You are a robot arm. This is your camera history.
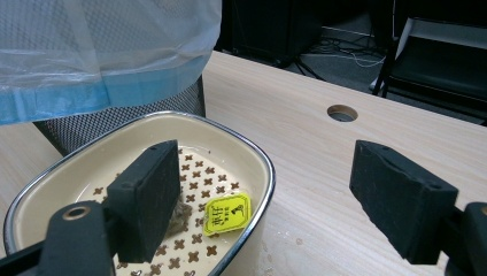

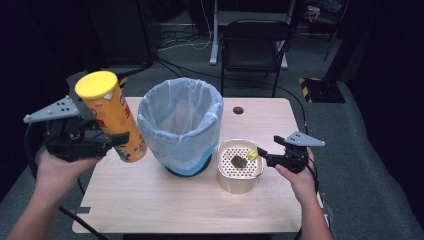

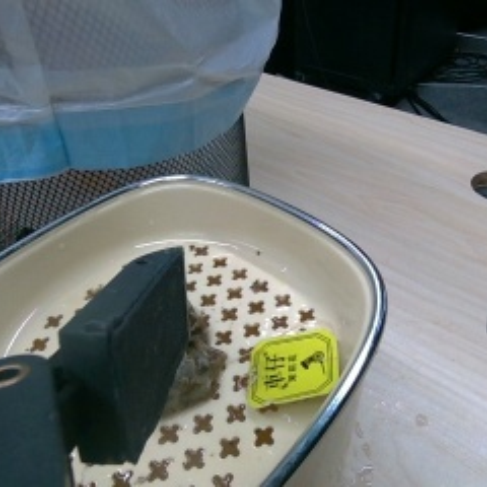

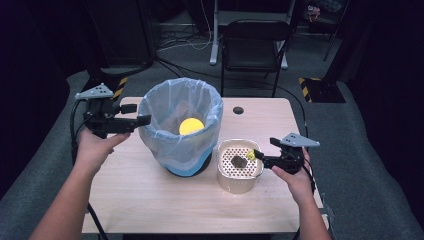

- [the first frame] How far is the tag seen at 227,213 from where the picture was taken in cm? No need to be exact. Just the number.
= 16
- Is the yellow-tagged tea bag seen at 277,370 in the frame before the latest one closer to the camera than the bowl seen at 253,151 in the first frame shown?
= Yes.
